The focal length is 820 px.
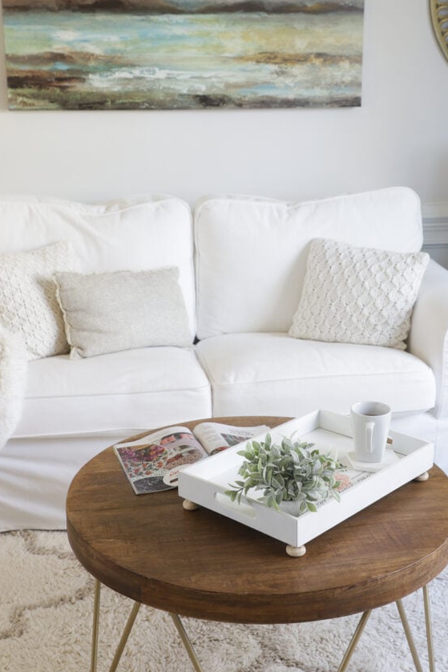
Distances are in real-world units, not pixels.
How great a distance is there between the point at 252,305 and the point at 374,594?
1604 mm

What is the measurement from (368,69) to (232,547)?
227cm

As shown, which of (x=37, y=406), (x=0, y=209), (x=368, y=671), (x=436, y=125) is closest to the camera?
(x=368, y=671)

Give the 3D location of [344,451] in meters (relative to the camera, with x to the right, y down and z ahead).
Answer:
(0.26, 0.25, 1.78)

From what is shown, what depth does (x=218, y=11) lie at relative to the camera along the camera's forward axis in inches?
118

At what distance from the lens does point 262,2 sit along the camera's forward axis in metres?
3.01

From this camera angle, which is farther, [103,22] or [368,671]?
[103,22]

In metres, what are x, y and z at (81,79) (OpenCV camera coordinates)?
(-0.52, -0.93, 3.01)

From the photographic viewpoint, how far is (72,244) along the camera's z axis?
9.10 feet

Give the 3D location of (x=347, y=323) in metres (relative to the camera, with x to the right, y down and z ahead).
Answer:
(0.40, -0.04, 2.68)

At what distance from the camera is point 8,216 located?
277cm

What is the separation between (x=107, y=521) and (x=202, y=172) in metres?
1.90

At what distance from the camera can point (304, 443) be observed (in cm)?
155

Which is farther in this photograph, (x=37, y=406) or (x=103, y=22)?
(x=103, y=22)

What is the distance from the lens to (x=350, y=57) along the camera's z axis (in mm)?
3106

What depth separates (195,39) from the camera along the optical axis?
3.01 metres

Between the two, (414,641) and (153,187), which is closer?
(414,641)

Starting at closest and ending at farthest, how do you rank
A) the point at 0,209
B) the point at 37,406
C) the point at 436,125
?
1. the point at 37,406
2. the point at 0,209
3. the point at 436,125

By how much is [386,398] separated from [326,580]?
3.79 ft

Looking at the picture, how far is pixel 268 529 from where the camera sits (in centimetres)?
148

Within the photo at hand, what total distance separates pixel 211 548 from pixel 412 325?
143 cm

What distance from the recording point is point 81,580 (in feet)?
7.29

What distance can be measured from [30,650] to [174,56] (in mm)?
2074
